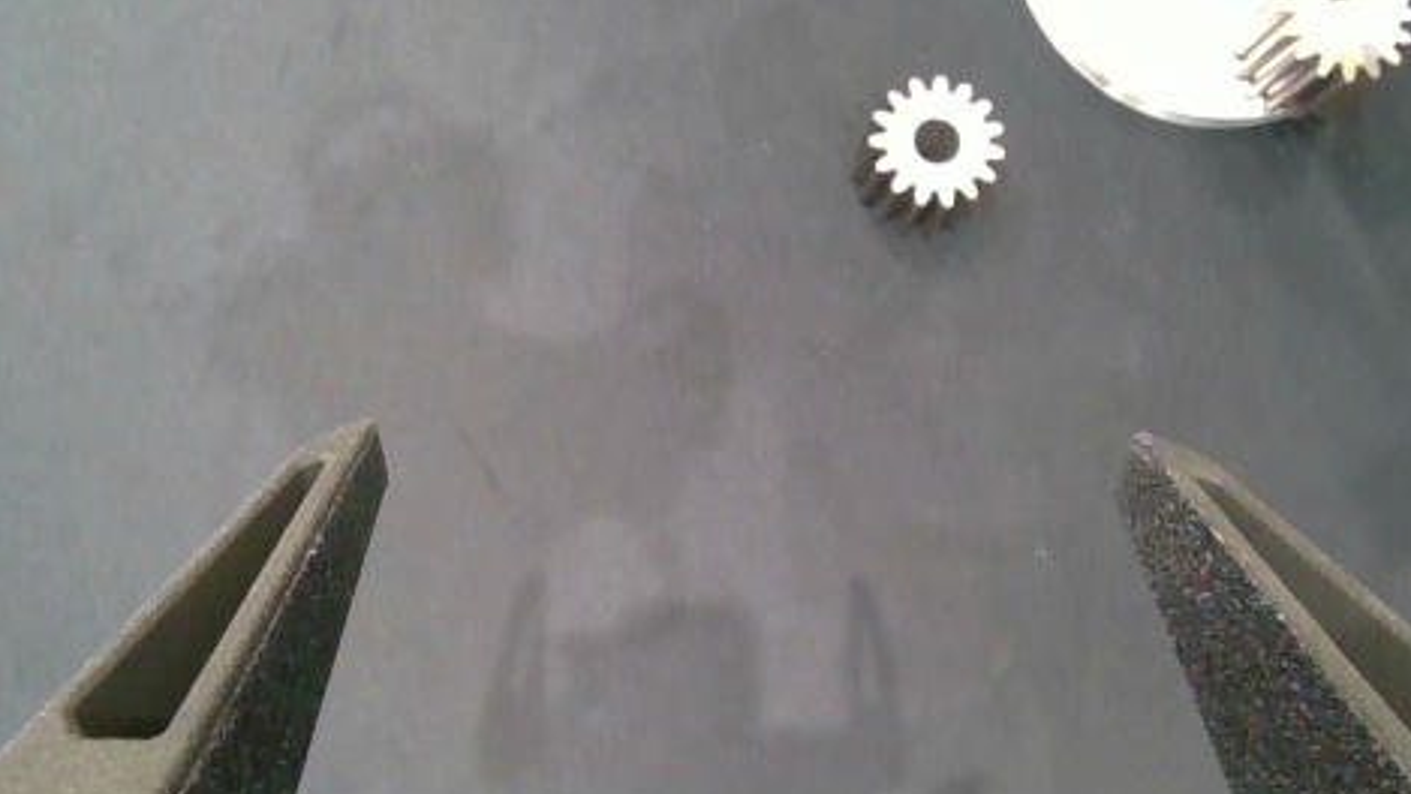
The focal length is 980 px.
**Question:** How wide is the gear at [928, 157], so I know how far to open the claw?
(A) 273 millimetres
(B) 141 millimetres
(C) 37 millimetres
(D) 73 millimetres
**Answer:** (C)

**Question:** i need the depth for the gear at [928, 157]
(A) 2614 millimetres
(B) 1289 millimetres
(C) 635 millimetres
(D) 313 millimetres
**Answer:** (D)

